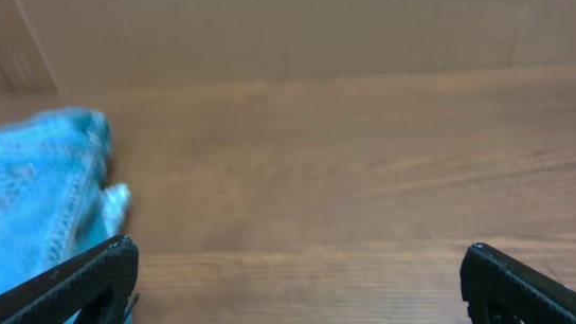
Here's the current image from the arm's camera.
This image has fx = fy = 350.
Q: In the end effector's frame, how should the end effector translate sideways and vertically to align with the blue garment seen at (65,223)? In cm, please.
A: 19.2 centimetres to the left, 11.4 centimetres down
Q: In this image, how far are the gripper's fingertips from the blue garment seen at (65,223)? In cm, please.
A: 26.5 centimetres
